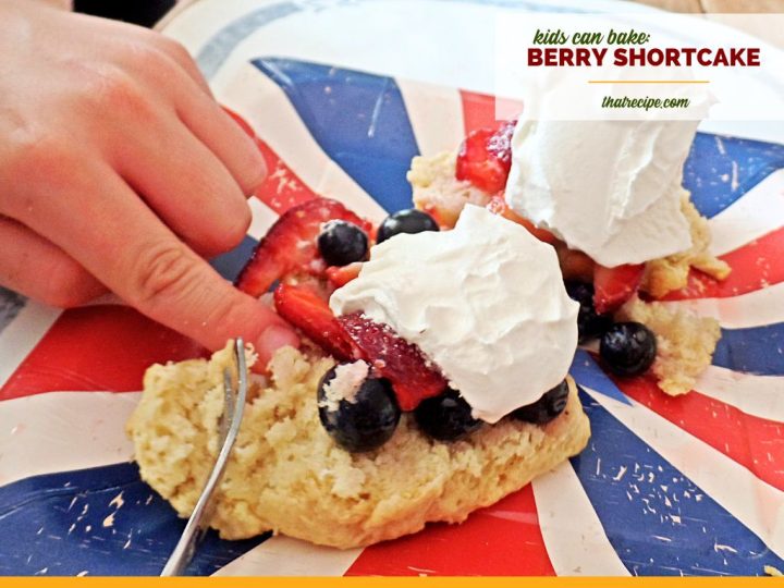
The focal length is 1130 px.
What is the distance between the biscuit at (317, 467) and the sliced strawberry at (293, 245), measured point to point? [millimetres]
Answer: It's about 53 millimetres.
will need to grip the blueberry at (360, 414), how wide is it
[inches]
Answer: Around 0.5 inches, I'd say.
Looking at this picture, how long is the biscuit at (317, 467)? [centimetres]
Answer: Approximately 7.9 centimetres.
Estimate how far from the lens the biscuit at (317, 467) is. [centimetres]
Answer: Estimated at 19.7 centimetres.
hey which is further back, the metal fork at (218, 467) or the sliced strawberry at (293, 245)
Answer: The farther one is the sliced strawberry.
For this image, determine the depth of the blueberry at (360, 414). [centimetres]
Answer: Maybe 19.2 centimetres.
